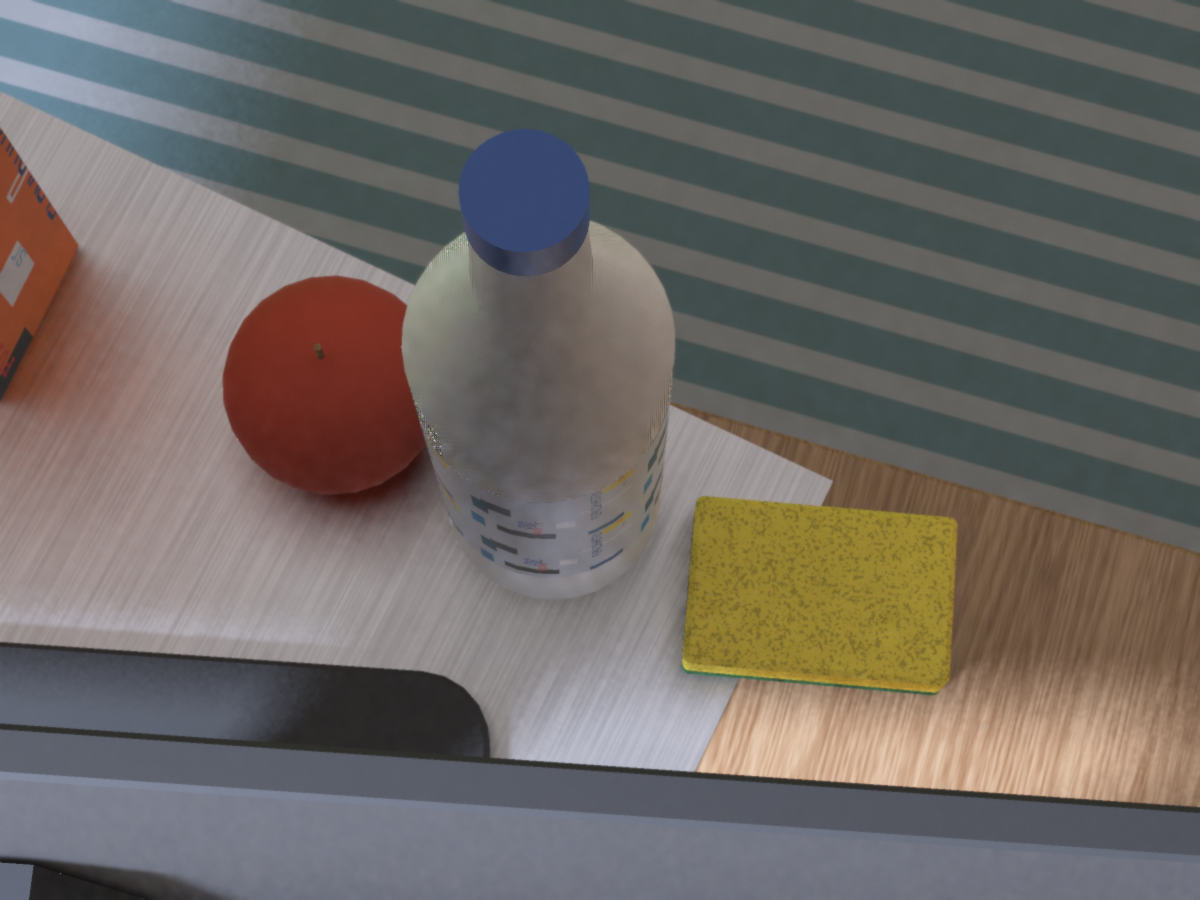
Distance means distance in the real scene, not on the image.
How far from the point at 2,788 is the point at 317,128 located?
1519mm

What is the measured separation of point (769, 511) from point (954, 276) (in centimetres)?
104.0

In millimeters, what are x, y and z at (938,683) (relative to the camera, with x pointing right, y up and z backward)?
(115, -79, -773)

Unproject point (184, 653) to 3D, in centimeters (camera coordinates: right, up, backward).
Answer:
(-14.6, -7.1, -80.0)

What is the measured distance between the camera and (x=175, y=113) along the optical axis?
1.83m

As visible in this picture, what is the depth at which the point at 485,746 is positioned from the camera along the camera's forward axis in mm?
782

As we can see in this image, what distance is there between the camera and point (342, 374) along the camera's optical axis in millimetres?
754

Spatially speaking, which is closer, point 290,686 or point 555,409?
point 555,409

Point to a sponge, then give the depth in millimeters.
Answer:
[820,595], 779 millimeters

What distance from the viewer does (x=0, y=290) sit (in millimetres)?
782

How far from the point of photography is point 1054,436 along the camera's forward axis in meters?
1.76

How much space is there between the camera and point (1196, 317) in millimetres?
1782

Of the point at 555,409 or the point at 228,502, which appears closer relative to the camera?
the point at 555,409

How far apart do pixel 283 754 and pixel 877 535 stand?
1.566 feet

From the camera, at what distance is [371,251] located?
179.8 cm

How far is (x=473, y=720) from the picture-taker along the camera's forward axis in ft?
2.57

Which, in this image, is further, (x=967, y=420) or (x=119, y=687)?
(x=967, y=420)

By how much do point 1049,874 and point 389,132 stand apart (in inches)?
59.66
